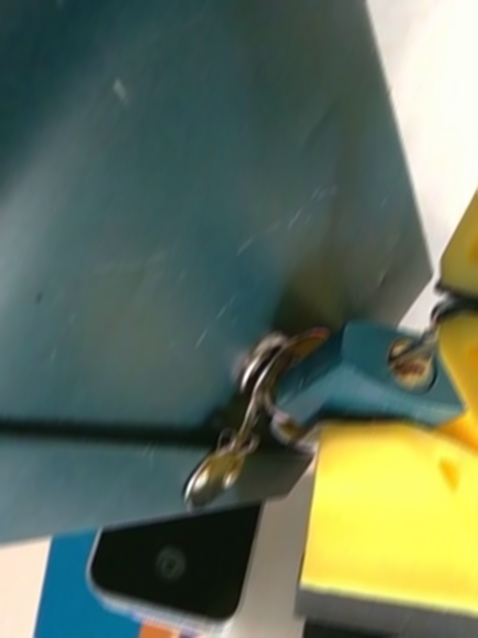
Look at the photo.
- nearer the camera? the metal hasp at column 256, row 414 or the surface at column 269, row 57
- The surface at column 269, row 57 is the nearer one.
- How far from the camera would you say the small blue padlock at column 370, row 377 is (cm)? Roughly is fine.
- That's 11cm.
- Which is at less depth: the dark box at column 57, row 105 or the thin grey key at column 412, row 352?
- The dark box, I think.
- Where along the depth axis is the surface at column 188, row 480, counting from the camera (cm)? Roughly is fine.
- Depth: 11cm.
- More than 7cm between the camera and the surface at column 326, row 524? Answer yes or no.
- Yes
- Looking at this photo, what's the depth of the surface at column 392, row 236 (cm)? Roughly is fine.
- The surface at column 392, row 236 sits about 14cm away.
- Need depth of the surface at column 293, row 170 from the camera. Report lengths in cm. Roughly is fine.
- Somewhere near 9cm.
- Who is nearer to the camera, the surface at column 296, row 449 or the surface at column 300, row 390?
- The surface at column 300, row 390.
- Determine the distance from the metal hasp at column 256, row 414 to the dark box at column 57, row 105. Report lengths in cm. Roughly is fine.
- Looks like 8cm.
